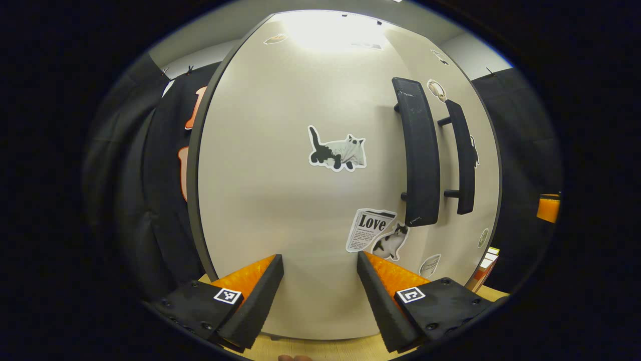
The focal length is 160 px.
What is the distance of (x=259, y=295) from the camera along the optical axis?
0.240ft

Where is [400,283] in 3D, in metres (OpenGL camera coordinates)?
(0.056, -0.079, -0.080)

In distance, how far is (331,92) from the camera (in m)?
0.147

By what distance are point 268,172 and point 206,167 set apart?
0.077 metres

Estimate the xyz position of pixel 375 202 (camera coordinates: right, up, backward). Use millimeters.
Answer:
(54, -21, -148)

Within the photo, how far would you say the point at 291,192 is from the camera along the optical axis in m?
0.146

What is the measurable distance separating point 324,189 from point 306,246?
0.221 feet

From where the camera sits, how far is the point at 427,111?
0.346 ft

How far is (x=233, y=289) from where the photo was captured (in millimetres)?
72

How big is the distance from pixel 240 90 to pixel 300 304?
1.017 ft

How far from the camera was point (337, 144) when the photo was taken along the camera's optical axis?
14.7cm

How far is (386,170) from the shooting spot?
148 millimetres

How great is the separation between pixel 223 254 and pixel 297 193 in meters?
0.126

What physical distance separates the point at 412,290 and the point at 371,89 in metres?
0.212

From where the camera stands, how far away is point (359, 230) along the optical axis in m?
0.148

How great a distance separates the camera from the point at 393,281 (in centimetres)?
8.6

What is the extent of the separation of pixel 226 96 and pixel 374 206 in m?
0.222

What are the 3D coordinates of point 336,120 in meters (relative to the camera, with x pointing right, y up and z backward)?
(0.017, 0.071, -0.147)
